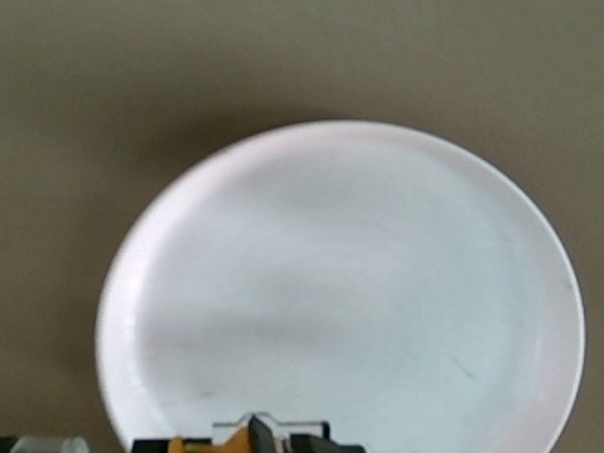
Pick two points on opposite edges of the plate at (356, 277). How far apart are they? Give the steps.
True size ≈ 17.8 cm
Edge pixels: (122, 248), (581, 369)
Size in the image = √((581 − 122)² + (369 − 248)²) = 475 px
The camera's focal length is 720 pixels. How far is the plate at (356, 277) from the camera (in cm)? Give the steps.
Depth = focal length × true size ÷ size in the image = 720 × 17.8 ÷ 475 = 27.0 cm
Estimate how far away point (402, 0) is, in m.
0.255
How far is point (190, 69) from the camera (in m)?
0.266
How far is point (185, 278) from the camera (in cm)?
28.4
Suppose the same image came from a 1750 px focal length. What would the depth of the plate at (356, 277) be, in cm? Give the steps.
Depth = focal length × true size ÷ size in the image = 1750 × 17.8 ÷ 475 = 65.6 cm
